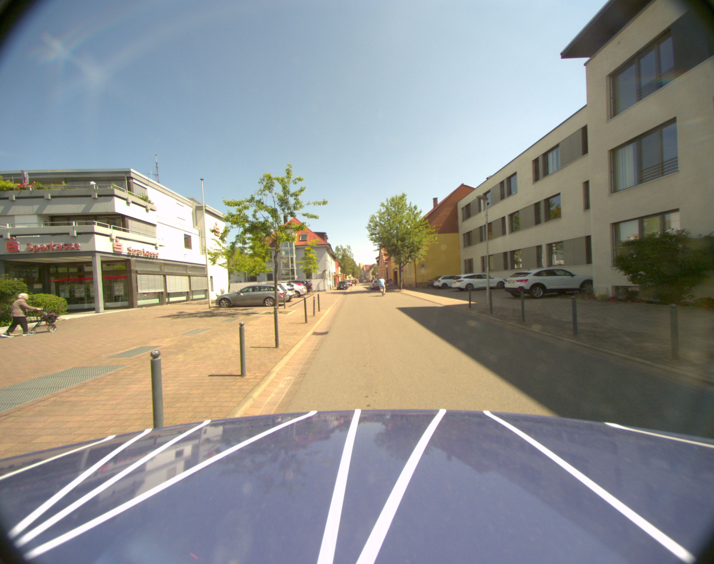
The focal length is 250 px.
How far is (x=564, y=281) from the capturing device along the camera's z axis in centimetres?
1299

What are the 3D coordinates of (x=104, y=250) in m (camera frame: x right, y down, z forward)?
(-14.50, -1.94, 14.32)

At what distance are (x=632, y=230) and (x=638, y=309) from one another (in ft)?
14.0

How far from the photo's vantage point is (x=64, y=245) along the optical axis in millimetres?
13709

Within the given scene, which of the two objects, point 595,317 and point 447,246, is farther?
point 447,246

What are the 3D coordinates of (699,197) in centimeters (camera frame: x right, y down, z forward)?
(1129, -290, 830)

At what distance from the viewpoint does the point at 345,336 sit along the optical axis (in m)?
7.65

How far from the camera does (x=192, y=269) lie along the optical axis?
894 inches

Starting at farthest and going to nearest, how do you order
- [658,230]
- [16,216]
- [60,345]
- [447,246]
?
[447,246]
[16,216]
[658,230]
[60,345]

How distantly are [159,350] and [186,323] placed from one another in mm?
4807

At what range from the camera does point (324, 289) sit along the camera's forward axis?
3709 cm

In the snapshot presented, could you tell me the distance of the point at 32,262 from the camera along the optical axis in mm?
14574

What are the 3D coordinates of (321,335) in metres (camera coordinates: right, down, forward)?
(-1.20, 1.66, 8.21)

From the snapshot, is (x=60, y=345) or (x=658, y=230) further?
(x=658, y=230)

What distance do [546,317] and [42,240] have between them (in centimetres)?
2452

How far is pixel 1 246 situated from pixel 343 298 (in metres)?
20.6

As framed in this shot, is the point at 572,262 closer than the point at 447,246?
Yes

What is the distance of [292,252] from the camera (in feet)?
132

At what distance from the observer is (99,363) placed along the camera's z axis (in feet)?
18.4

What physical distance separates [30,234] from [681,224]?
96.5ft

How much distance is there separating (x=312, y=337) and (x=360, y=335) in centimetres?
153

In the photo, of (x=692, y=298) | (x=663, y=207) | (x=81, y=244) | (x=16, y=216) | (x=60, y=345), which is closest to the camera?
(x=60, y=345)

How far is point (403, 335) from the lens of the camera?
23.9 ft
